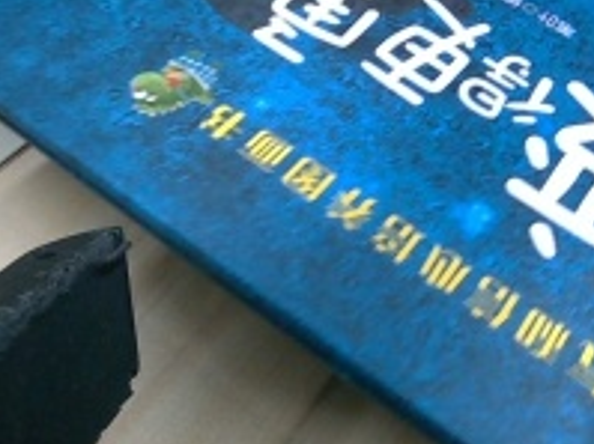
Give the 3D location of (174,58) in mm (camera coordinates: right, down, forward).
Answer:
(-22, -31, 125)

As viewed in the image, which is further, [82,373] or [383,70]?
[383,70]

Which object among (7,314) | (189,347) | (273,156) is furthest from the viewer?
(189,347)

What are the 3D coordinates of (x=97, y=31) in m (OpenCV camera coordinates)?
(-0.037, -0.037, 0.129)

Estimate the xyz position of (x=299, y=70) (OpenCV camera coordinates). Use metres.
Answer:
(0.001, -0.029, 0.125)

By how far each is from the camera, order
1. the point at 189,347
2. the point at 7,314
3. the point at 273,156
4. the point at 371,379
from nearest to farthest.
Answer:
1. the point at 7,314
2. the point at 371,379
3. the point at 273,156
4. the point at 189,347

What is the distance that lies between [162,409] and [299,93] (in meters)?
0.070

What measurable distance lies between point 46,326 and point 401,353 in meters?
0.045

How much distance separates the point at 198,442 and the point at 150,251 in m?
0.045

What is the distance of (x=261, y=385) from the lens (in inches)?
5.55

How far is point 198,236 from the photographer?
100mm

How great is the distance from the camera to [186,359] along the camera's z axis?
14.4 cm

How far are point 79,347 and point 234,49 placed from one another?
0.072m

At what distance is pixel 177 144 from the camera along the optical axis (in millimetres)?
110

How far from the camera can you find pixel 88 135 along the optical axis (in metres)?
0.111

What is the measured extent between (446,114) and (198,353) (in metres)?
0.073

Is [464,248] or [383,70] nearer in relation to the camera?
[464,248]

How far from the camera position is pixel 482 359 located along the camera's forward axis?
90 millimetres

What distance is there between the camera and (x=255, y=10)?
137 mm

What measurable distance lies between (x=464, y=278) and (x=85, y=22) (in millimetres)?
88

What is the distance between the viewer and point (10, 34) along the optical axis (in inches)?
5.02

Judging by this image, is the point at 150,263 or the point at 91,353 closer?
the point at 91,353

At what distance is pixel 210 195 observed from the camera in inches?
4.11
